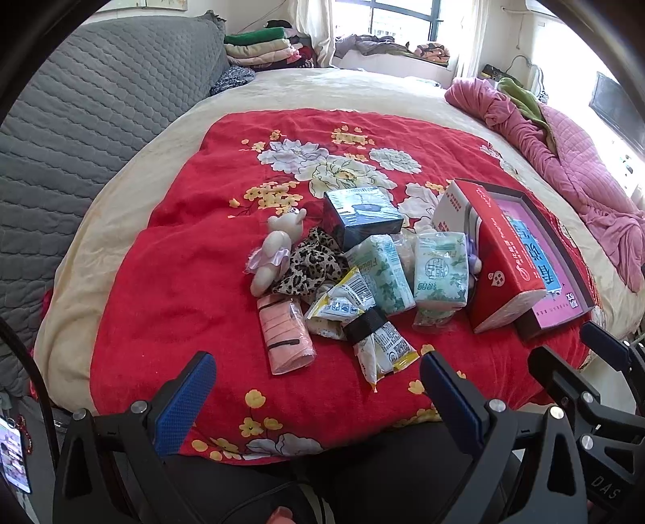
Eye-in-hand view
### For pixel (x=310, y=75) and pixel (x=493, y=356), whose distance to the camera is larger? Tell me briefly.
Farther: pixel (x=310, y=75)

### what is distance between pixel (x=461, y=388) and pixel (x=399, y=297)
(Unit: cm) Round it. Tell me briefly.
~15 cm

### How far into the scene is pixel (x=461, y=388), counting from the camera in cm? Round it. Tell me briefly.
Roughly 8 cm.

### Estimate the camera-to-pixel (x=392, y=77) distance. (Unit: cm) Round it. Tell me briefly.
It's 120 cm away.

